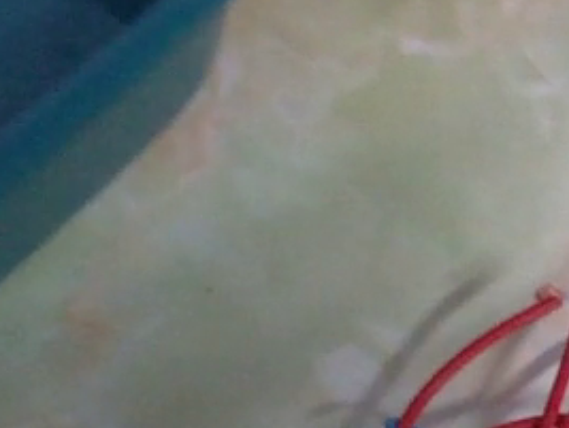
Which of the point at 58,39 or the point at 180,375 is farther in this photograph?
the point at 58,39

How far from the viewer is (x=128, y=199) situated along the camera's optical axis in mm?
191

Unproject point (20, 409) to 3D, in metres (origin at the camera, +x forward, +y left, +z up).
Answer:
(0.171, 0.052, -0.039)

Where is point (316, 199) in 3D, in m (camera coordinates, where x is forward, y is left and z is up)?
(0.198, -0.008, 0.003)

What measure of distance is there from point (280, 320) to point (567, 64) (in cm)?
10.7

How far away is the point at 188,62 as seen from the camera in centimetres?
16.1

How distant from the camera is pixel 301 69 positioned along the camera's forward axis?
0.21m

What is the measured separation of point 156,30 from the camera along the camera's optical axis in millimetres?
131

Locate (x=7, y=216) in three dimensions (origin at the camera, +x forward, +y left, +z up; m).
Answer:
(0.139, 0.043, -0.001)

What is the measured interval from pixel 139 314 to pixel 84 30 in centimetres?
6.5

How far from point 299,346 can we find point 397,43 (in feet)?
0.28

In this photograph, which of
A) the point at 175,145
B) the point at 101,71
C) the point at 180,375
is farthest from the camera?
the point at 175,145

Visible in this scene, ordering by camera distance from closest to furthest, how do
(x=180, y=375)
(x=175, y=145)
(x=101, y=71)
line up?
(x=101, y=71) < (x=180, y=375) < (x=175, y=145)

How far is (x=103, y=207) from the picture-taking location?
0.19m

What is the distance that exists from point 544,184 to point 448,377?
6.0 cm

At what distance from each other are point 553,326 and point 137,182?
0.334 ft

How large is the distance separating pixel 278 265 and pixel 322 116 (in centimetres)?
4.0

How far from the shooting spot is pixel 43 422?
0.17 metres

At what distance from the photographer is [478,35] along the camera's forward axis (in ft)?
0.73

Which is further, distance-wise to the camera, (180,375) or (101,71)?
(180,375)

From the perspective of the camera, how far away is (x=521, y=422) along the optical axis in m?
0.17

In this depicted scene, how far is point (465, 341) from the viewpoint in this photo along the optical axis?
18.9cm
